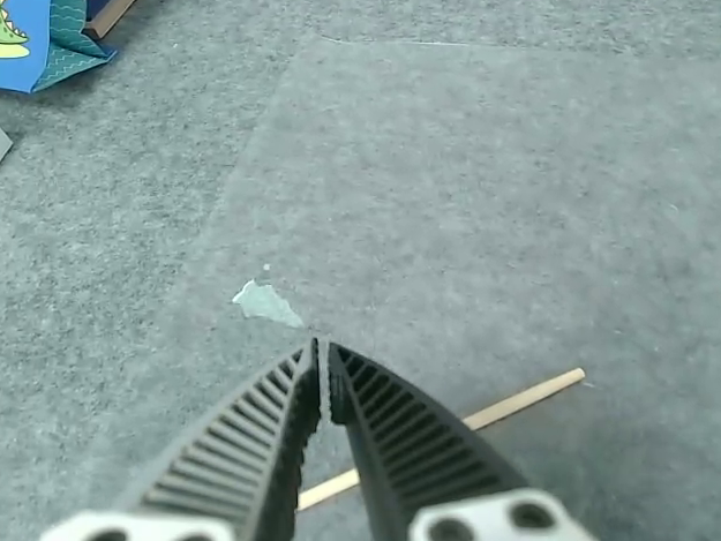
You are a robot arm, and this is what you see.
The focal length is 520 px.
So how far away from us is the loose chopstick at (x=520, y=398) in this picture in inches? 8.2 inches
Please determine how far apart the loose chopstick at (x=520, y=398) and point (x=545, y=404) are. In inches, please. 0.4 inches
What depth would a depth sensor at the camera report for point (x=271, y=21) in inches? 14.8 inches
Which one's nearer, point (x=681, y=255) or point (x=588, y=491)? point (x=588, y=491)
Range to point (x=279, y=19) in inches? 14.8 inches
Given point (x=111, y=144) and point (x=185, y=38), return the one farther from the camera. point (x=185, y=38)
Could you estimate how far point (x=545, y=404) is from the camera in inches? 8.1 inches
